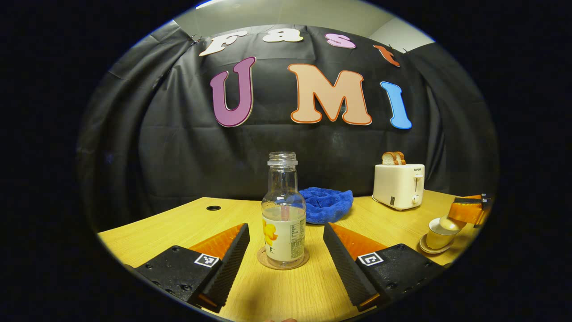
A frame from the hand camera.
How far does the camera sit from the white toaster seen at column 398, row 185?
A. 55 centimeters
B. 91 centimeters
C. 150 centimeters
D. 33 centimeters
D
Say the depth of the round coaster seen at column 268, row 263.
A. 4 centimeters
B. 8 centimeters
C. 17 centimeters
C
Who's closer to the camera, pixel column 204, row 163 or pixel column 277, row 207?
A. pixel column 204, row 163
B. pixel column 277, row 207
B
